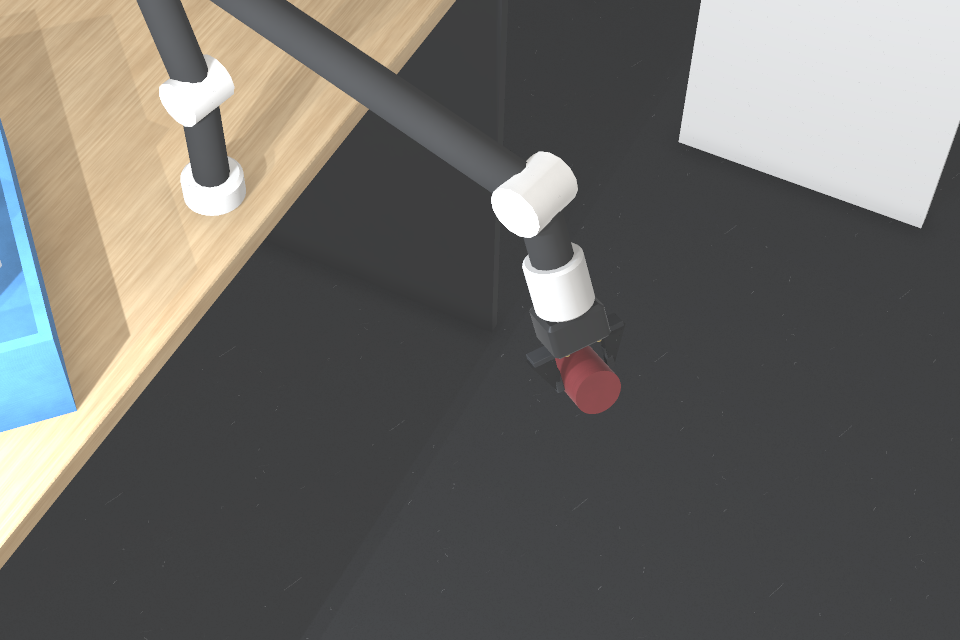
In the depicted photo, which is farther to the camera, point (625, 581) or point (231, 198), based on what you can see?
point (625, 581)

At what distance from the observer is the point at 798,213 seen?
2933 mm

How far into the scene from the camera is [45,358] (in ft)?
4.895

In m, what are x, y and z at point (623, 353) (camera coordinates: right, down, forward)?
(0.254, 0.059, 2.717)

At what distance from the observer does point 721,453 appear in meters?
2.588

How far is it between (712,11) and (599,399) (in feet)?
4.804

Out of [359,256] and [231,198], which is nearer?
[231,198]

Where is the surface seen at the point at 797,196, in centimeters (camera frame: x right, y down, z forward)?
(61.3, -23.8, 296.1)

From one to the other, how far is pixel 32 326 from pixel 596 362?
608 millimetres

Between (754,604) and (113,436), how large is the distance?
3.595 feet

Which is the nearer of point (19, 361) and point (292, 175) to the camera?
point (19, 361)

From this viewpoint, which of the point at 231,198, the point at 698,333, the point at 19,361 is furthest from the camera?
the point at 698,333

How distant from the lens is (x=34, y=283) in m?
1.518

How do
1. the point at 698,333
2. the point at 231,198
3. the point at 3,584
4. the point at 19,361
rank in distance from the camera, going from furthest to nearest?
the point at 698,333 → the point at 3,584 → the point at 231,198 → the point at 19,361

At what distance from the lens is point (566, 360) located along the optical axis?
1.498 m

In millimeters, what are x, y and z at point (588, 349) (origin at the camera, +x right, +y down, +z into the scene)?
(107, 29, 1508)

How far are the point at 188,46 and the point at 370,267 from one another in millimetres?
1212

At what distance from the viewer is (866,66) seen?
2.697 meters

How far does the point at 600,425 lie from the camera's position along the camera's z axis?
2620 millimetres

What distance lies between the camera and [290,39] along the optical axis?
143.0cm

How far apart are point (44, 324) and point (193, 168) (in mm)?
297

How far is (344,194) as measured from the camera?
2.654 m

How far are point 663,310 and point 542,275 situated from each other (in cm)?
140.5
